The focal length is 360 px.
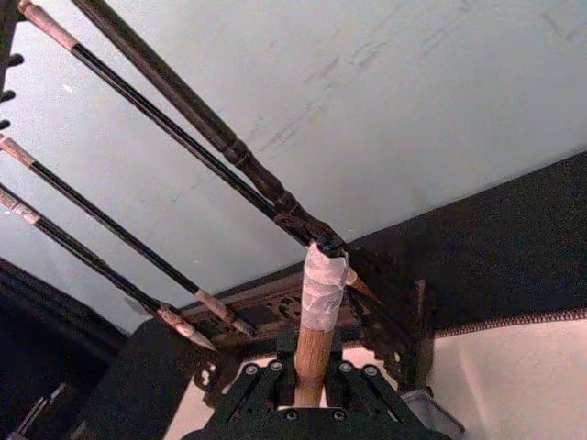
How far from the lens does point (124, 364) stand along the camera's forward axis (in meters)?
0.78

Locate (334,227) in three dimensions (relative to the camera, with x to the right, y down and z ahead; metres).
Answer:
(0.053, 0.009, 0.450)

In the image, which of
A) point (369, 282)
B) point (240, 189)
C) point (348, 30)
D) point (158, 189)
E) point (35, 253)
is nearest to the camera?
point (240, 189)

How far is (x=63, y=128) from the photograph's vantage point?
475mm

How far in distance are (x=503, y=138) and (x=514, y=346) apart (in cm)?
17.7

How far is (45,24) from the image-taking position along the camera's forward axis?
163 millimetres

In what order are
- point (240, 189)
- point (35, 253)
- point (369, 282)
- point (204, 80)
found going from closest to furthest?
point (240, 189), point (369, 282), point (204, 80), point (35, 253)

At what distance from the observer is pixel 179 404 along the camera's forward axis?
485mm

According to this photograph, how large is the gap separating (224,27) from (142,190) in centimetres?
28.7

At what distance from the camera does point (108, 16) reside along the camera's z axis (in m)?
0.16

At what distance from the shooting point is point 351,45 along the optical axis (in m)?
0.29

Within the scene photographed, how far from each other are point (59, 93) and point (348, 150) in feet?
1.16

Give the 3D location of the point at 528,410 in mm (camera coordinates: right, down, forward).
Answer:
(130, 104, 196)

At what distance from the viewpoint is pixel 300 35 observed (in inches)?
11.83

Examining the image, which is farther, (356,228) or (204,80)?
(356,228)

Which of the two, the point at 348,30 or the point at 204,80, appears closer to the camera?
the point at 348,30

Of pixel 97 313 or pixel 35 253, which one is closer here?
pixel 35 253

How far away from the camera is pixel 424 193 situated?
1.221ft

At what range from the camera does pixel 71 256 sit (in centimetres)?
76.2

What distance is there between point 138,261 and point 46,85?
0.35m

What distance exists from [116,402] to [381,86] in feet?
2.29

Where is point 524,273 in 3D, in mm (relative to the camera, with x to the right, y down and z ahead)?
(166, 38, 256)

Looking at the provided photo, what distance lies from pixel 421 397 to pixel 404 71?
242 mm
